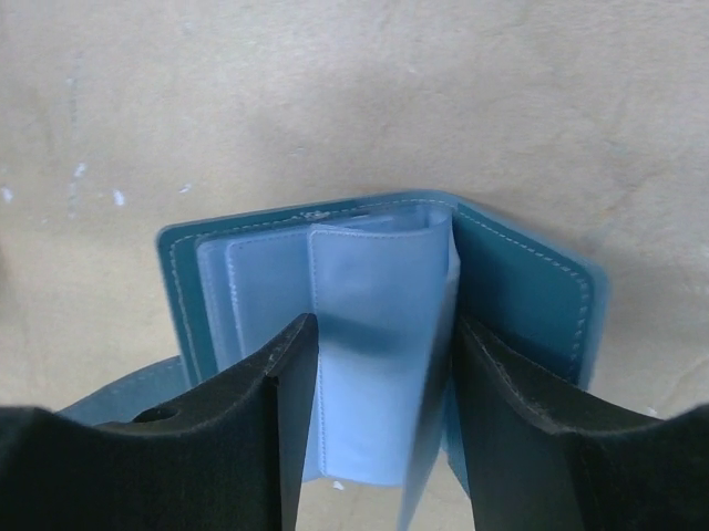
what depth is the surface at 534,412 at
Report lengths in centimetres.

7.2 centimetres

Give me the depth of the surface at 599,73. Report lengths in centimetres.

12.5 centimetres

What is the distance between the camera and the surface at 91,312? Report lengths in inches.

9.9 inches

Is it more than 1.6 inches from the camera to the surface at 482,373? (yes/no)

Yes

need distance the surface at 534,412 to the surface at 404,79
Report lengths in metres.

0.109 metres

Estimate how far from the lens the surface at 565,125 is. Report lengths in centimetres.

13.3 centimetres

